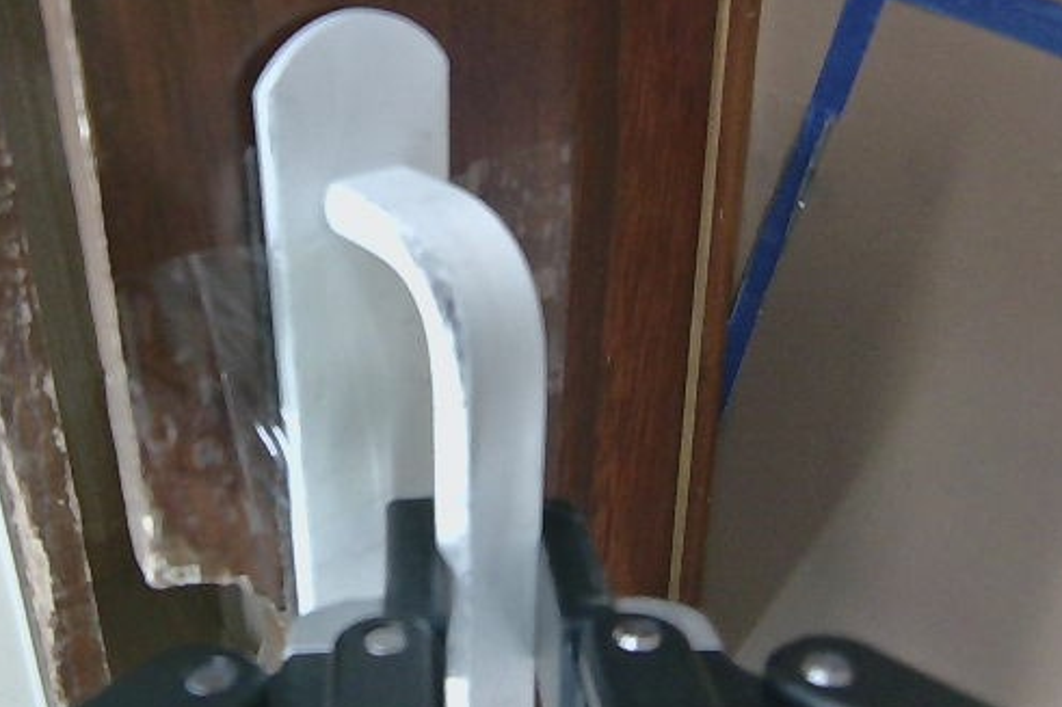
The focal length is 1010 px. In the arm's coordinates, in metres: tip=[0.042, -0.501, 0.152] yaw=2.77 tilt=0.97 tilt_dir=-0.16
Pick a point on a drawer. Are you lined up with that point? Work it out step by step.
Drawer: pixel (572, 46)
Going straight down, the gripper lands at: (995, 318)
Offset right in the image ≈ -0.046 m
Offset up in the image ≈ 0.068 m
Image right, in the arm's axes = (cos(yaw), sin(yaw)) = (cos(2.77), sin(2.77)) = (-0.932, 0.363)
Image up, in the arm's axes = (-sin(yaw), cos(yaw)) = (-0.363, -0.932)
Move = offset right * image right + offset up * image up = -0.046 * (-0.932, 0.363) + 0.068 * (-0.363, -0.932) = (0.018, -0.080) m
Target = tip + move = (0.042, -0.501) + (0.018, -0.080) = (0.060, -0.581) m
Length of the move = sqrt(0.018^2 + (-0.080)^2) = 0.082 m
Lined up (within 0.02 m)? 0.082 >= 0.02, so no
